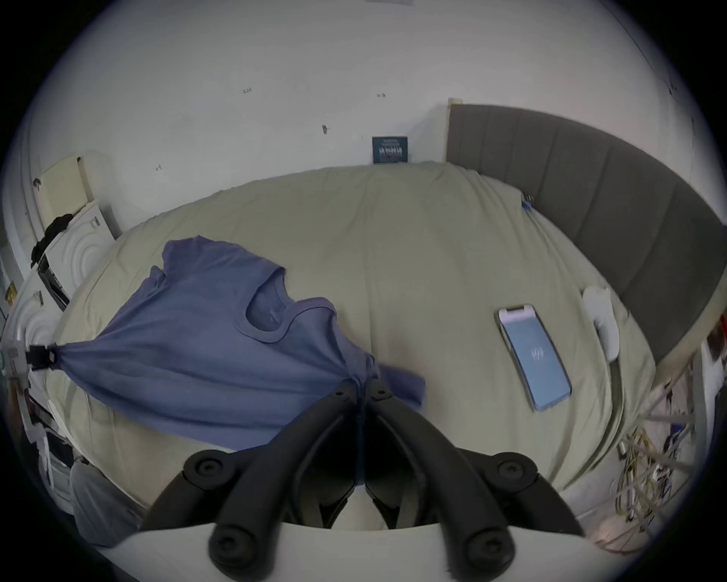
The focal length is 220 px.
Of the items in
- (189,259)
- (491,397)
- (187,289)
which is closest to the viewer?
(491,397)

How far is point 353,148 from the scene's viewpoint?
2.956 feet

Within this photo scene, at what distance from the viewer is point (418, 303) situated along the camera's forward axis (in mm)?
275

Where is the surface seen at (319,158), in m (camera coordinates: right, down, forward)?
(-0.218, -0.650, 0.912)

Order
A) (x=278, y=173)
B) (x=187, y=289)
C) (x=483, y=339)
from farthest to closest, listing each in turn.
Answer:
1. (x=278, y=173)
2. (x=187, y=289)
3. (x=483, y=339)

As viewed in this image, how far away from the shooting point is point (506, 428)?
157 mm

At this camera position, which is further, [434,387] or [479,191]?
[479,191]

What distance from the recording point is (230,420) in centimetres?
16.2

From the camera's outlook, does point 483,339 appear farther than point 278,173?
No

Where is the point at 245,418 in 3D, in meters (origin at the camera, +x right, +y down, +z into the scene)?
(-0.115, 0.123, 0.165)

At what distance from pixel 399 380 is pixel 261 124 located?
115.3cm

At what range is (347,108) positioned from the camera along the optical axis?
0.755 m

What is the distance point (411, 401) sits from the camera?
17.7cm

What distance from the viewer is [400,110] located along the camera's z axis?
778mm

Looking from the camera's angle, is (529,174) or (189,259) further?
(529,174)

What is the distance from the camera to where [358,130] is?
83.9 cm

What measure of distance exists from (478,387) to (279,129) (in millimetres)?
1164

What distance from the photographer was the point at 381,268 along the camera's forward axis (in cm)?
32.5

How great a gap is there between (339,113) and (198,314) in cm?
100.8

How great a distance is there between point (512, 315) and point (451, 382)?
0.136 metres

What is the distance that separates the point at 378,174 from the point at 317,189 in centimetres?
22.4

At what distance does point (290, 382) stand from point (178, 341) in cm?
18.7

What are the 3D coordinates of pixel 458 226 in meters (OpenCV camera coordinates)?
(0.191, -0.131, 0.395)
